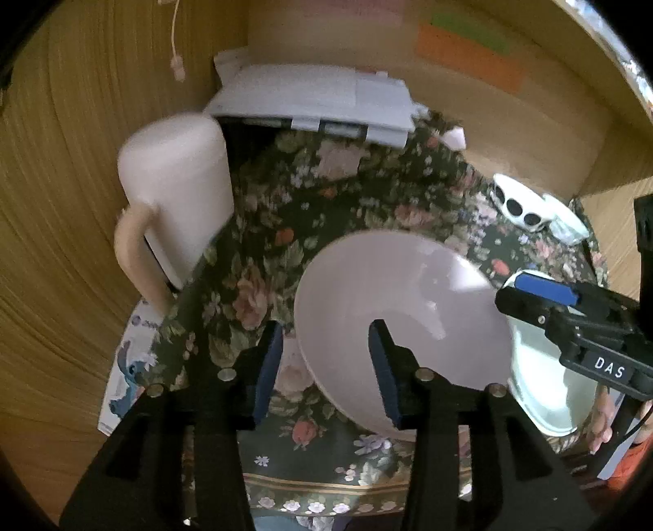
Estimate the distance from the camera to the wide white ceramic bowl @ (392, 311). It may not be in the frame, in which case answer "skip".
Roughly 193 millimeters
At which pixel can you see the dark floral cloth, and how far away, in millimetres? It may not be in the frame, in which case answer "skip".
(261, 245), 249 millimeters
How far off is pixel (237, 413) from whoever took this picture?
Roughly 61 millimeters
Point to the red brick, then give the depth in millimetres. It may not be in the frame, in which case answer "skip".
skip
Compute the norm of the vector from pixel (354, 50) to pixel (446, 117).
Roughly 189 millimeters
